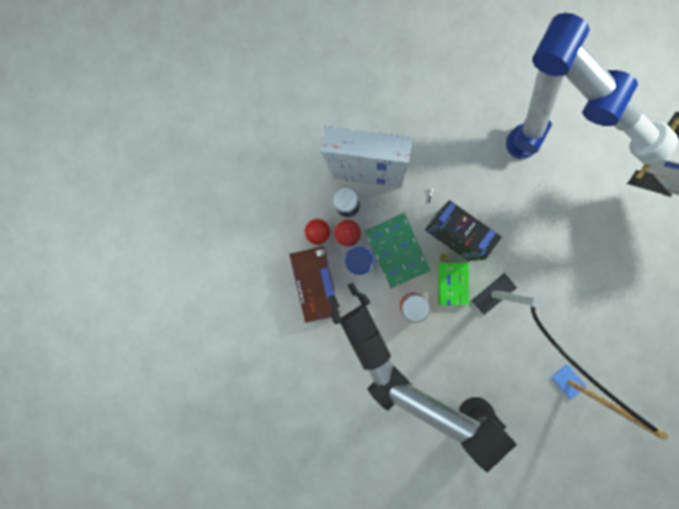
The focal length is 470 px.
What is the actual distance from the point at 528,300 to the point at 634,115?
39.4cm

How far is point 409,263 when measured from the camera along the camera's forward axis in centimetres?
129.8

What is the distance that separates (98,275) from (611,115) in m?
1.330

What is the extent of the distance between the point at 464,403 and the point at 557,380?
0.863 ft

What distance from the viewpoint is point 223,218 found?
1355mm

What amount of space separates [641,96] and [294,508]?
1.492 metres

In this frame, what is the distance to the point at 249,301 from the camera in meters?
1.341

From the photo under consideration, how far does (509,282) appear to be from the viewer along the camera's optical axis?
4.173ft

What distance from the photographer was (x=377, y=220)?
4.335 feet

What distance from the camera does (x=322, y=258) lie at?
1.274 metres

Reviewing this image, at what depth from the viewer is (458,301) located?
1264mm

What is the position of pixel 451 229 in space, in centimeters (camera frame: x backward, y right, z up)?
(-109.7, 26.1, 5.8)

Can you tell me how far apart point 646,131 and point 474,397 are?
0.760m

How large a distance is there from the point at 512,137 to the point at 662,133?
0.390 meters

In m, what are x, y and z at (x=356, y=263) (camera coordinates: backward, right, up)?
(-1.169, 0.044, -0.025)

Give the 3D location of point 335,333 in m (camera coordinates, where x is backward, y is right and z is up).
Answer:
(-1.319, -0.012, -0.225)

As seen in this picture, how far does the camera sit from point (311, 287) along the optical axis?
50.14 inches

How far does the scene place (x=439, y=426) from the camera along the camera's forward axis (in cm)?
96.7
